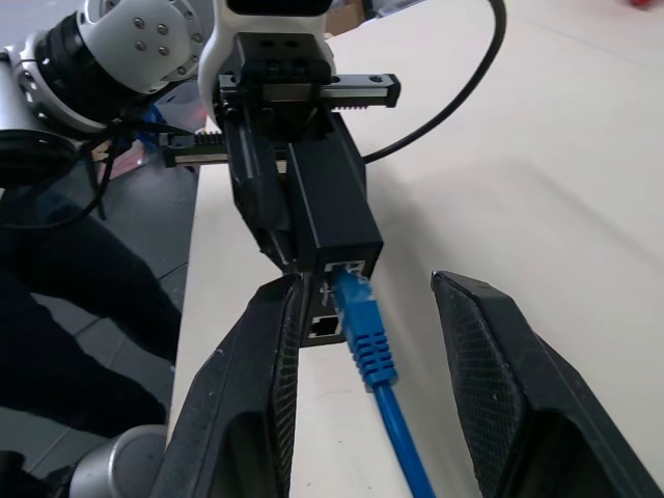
pixel [358, 172] camera range (cm): 13.6
est. distance pixel [532, 163] to pixel [358, 172] (cm): 19.0
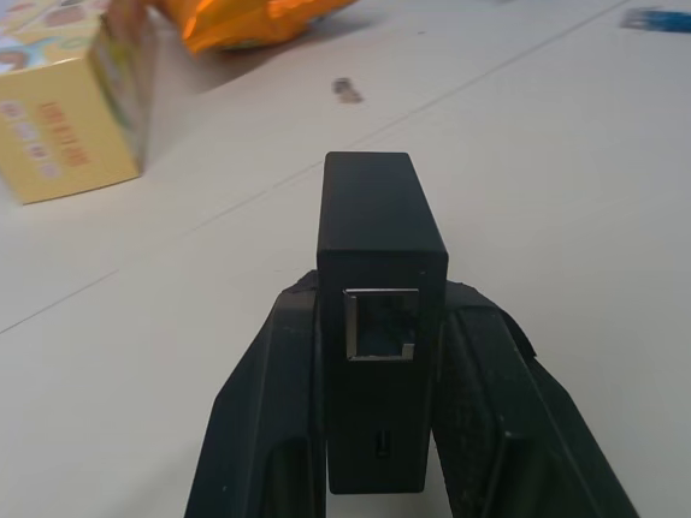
the box near [379, 216] camera range (cm): 7.9
est. distance pixel [390, 477] to pixel [347, 291] (cm): 3.8
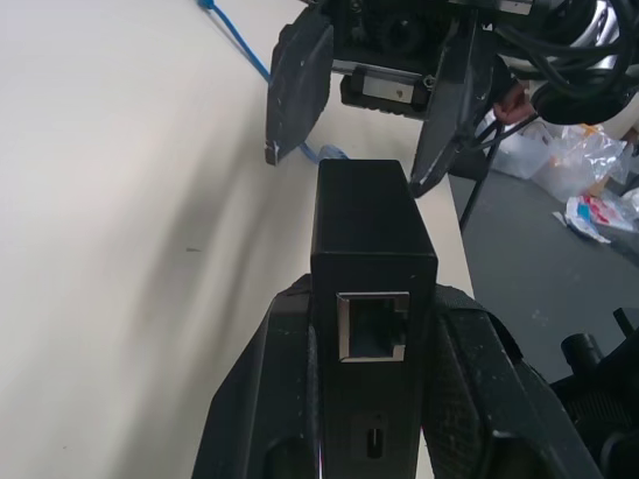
the small black box near [369, 242] camera range (cm): 7.7
est. distance the small black box near [369, 242] to pixel [6, 410] (cm): 13.7
